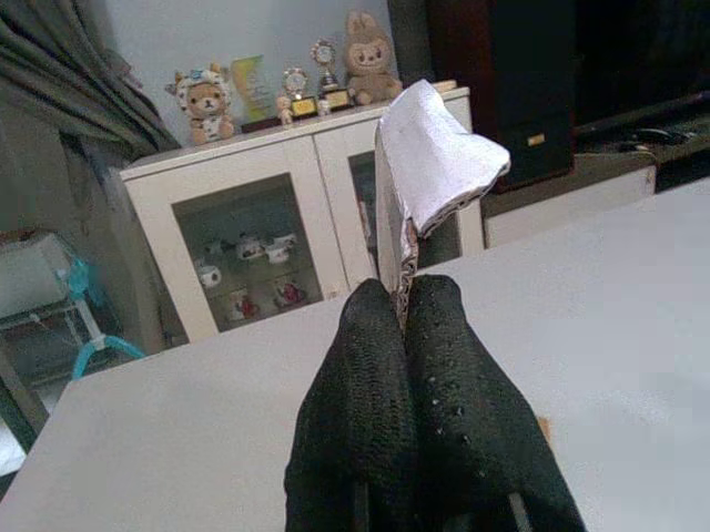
I'm checking: the spot at pixel (92, 109) further than 400 mm from the camera?
A) No B) Yes
=> B
Does the spot at pixel (184, 238) appear deeper in the image than the spot at pixel (665, 385)?
A) No B) Yes
=> B
Tell me how far into the scene the spot at pixel (185, 285) sits, measured from the camera.
A) 1607 mm B) 896 mm C) 5165 mm D) 2881 mm
=> B
Estimate how far from the lens the spot at pixel (345, 171) is.
A) 919 mm B) 419 mm C) 2017 mm
=> A
what is distance of the spot at pixel (423, 218) to the camera
A) 82 mm B) 48 mm
=> A
